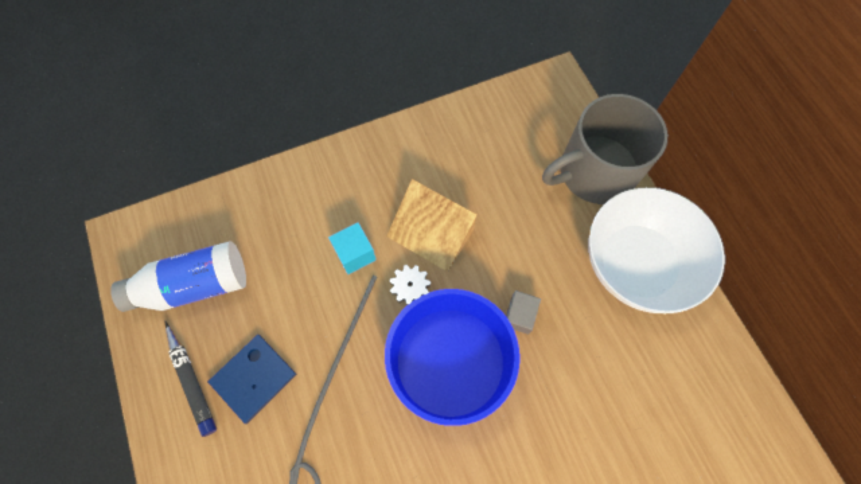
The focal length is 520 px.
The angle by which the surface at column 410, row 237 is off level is 39 degrees.
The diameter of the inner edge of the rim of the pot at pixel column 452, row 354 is 109 mm.
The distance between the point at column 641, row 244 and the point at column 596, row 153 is 113 mm.
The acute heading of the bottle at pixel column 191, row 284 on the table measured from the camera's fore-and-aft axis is 74 degrees.
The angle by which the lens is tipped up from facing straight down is 21 degrees.
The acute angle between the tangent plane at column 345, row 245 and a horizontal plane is 0 degrees.
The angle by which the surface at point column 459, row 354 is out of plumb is 90 degrees.
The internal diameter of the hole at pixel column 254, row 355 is 12 mm.
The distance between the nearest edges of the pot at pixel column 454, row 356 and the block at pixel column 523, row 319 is 5 mm.
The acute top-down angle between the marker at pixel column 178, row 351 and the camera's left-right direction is 60 degrees.
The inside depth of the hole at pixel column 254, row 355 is 7 mm.
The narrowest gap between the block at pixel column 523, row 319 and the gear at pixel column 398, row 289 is 80 mm.
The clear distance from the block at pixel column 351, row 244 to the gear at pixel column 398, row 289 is 26 mm.
